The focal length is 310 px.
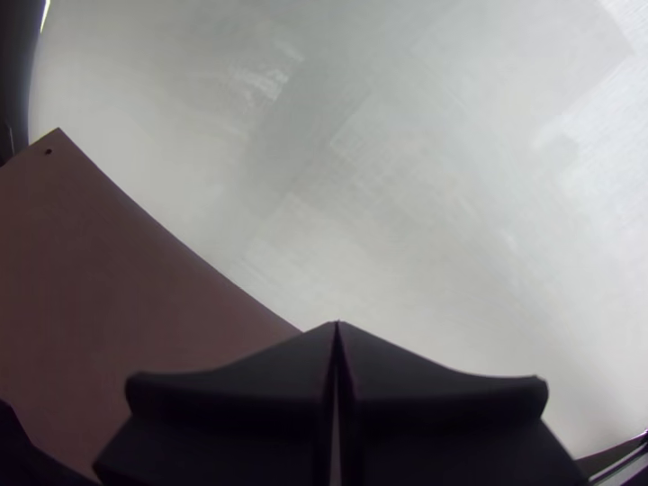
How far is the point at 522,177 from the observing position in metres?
0.248

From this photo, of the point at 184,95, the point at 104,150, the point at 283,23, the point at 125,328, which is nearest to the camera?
the point at 125,328

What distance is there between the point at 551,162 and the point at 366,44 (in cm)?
20.0

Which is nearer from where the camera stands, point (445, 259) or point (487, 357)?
point (445, 259)

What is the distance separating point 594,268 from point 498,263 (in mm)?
141

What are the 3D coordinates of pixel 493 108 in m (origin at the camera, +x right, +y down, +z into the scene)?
(0.145, -0.117, 0.221)

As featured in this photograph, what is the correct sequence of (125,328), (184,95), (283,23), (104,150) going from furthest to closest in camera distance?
(104,150) → (184,95) → (283,23) → (125,328)

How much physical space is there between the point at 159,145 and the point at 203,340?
0.813ft

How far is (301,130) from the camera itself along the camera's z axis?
28.0 cm

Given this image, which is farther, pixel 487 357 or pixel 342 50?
pixel 487 357

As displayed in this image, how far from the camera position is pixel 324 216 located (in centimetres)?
32.9

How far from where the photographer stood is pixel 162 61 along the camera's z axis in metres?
0.261

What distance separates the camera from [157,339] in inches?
7.29

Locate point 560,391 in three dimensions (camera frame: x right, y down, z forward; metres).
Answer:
(0.443, 0.280, 0.408)

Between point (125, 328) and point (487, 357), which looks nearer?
point (125, 328)

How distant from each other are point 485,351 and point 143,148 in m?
0.541

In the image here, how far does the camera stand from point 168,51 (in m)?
0.254

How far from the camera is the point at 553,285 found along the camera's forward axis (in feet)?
0.992

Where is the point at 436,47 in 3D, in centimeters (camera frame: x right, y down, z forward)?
(9.0, -16.0, 20.5)

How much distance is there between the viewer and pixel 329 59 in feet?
0.768

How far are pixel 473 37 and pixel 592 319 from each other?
0.404m

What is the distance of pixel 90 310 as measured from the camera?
0.541 ft

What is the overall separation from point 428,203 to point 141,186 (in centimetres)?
35.2
